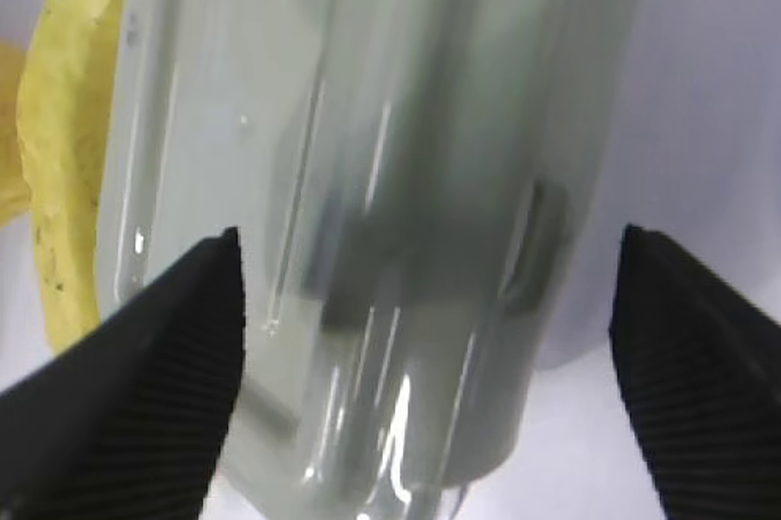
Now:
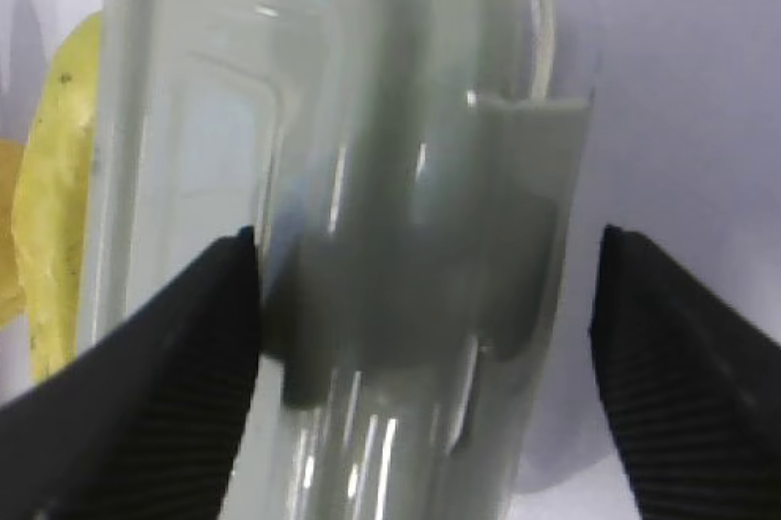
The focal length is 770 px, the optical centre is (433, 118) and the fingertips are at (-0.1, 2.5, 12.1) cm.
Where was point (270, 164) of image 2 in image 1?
[325, 32]
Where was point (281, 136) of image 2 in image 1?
[339, 0]
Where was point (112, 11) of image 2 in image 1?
out of view
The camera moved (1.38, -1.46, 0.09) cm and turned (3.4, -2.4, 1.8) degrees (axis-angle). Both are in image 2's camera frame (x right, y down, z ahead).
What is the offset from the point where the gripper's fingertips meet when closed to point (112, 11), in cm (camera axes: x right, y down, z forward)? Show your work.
Same point in image 1: out of view, so can't triangulate
Estimated depth: about 14.4 cm
Right of the camera = (x - centre x) * depth / focal length = (112 - 433) * 14.4 / 770 = -6.0 cm
Down from the camera = (y - centre y) * depth / focal length = (11 - 118) * 14.4 / 770 = -2.0 cm
From the fingertips = (right, down, depth) - fingertips = (-6.0, -2.0, 14.4) - (-0.1, 2.5, 12.1) = (-5.9, -4.5, 2.3) cm
Between the fingers? no
